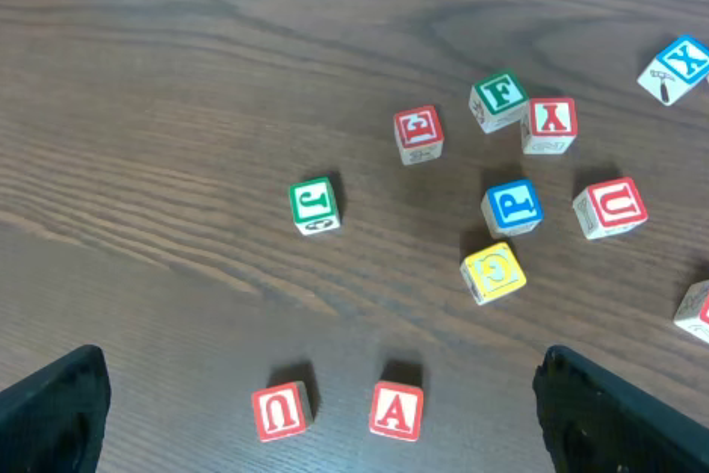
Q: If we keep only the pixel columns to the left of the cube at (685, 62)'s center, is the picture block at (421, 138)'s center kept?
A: yes
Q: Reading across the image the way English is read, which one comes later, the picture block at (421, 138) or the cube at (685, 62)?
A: the cube
